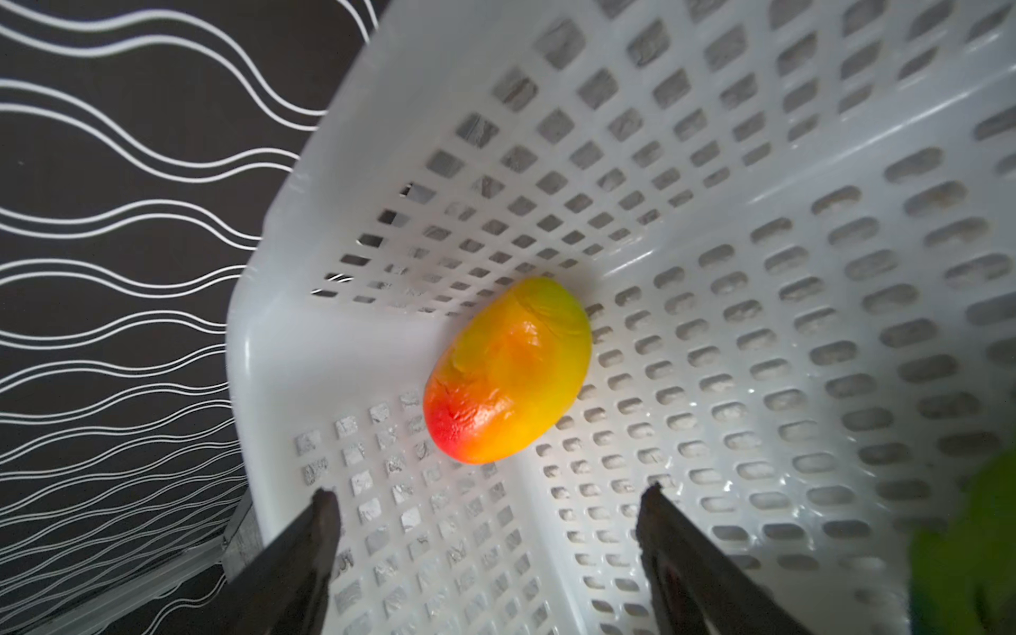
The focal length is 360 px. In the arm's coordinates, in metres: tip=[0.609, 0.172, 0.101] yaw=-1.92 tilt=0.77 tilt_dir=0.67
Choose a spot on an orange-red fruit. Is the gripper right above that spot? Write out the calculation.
Orange-red fruit: at (508, 373)
Going straight down, the gripper lands at: (597, 420)
Gap right in the picture ≈ -0.013 m
Gap up in the picture ≈ 0.026 m
Picture right, in the arm's axes = (cos(yaw), sin(yaw)) = (cos(-1.92), sin(-1.92)) = (-0.342, -0.940)
Picture up, in the arm's axes = (-sin(yaw), cos(yaw)) = (0.940, -0.342)
Move = gap right · picture right + gap up · picture up = -0.013 · (-0.342, -0.940) + 0.026 · (0.940, -0.342) = (0.029, 0.003) m
Target = tip + move = (0.609, 0.172) + (0.029, 0.003) = (0.638, 0.175) m
Length of the move = √(0.029² + 0.003²) = 0.029 m
Lined up (within 0.02 m)? 0.029 ≥ 0.02, so no
